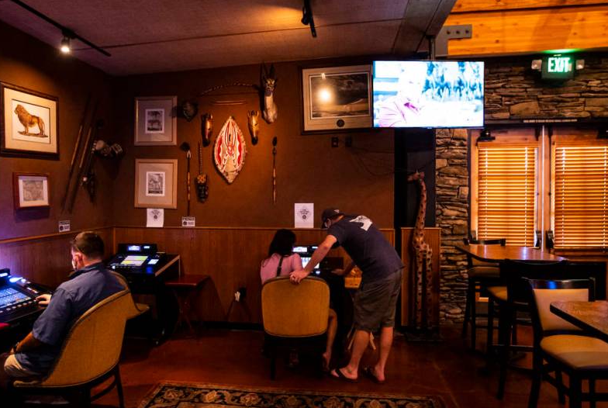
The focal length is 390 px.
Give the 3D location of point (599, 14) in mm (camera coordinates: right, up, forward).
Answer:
(3796, 2438, 5069)

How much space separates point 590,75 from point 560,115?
0.68 meters

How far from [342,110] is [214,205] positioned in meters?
2.01

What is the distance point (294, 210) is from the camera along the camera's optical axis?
4.85 meters

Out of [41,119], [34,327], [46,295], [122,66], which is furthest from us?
[122,66]

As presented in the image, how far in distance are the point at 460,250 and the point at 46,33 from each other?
5.07 m

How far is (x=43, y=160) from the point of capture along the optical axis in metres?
3.95

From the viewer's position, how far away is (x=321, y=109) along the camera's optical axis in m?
4.76

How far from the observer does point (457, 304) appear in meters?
5.21

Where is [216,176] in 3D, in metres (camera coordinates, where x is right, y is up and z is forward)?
(-1.13, 0.36, 4.96)

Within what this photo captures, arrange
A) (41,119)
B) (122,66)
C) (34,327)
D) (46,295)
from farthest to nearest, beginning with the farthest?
(122,66) → (41,119) → (46,295) → (34,327)

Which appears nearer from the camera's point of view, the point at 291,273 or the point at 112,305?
the point at 112,305

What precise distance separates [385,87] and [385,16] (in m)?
0.68

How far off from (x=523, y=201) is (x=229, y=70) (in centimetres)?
432

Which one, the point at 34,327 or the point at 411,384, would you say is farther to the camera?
the point at 411,384

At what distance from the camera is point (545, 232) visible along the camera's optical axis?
17.8 ft

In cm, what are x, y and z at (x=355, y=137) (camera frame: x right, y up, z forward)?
(63, 82, 478)

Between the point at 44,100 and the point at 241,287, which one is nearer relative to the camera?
the point at 44,100

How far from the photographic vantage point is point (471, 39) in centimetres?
513

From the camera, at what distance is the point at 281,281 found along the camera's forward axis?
10.5ft

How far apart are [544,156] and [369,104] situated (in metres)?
2.65

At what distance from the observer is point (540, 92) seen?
209 inches

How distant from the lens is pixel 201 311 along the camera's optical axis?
16.3 ft
